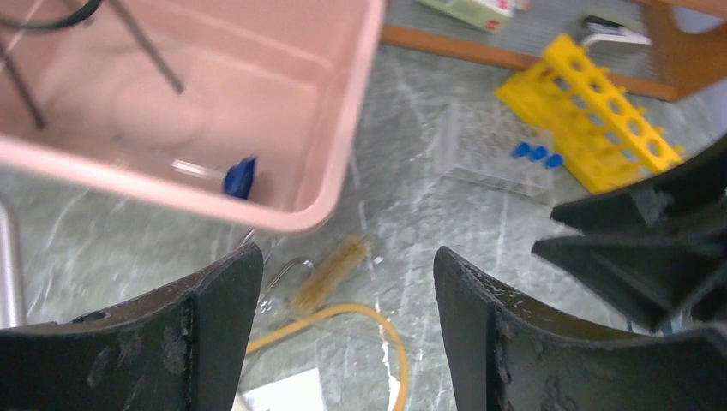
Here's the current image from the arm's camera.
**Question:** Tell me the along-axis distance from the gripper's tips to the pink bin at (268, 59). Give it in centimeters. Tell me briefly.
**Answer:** Around 27.5 centimetres to go.

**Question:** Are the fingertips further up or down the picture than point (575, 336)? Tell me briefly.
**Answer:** The fingertips are further up in the picture.

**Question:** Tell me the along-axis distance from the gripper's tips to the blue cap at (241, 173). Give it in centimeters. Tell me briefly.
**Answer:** Around 14.4 centimetres to go.

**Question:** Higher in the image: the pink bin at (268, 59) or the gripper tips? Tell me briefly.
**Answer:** The pink bin at (268, 59) is higher in the image.

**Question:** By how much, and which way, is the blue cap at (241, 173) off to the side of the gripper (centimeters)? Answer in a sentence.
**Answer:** It comes to 10.1 centimetres left.

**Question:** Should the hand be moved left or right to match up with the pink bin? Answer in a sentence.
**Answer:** I'd say left.

